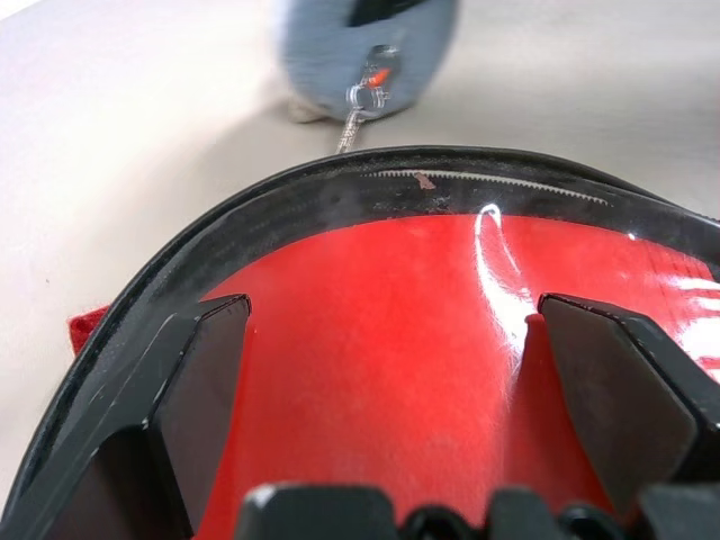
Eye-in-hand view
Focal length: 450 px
Of the two, point column 662, row 289 and point column 359, row 162, the one nearest the camera is point column 662, row 289.
Measured from the camera, point column 479, row 159 is 0.142 meters away.
Point column 464, row 272 has a depth from the camera of 0.117 meters.
The distance separating point column 662, row 289 and point column 621, row 277 is roughly 0.010 meters.
The camera sees point column 621, row 277 at a depth of 0.115 meters.
Straight-line distance, point column 273, row 390 to point column 146, row 439: 0.045 meters.
